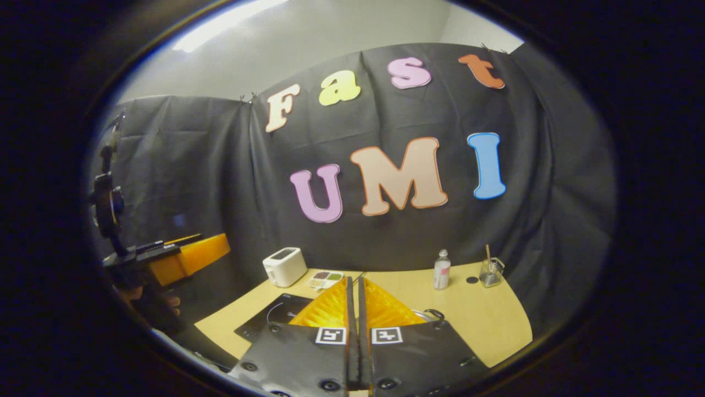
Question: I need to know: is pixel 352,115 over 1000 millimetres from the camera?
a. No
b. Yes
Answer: a.

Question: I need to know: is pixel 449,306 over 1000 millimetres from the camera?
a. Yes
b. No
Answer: b.

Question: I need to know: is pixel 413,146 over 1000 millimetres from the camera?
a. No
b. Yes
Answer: a.

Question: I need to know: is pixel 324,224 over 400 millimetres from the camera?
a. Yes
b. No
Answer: a.

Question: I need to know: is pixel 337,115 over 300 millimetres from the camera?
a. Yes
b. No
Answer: a.

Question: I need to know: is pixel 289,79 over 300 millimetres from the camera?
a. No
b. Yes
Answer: b.

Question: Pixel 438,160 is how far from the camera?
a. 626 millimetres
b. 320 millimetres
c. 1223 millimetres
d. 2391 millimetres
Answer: a.

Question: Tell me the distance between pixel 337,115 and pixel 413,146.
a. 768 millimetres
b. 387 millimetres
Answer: b.

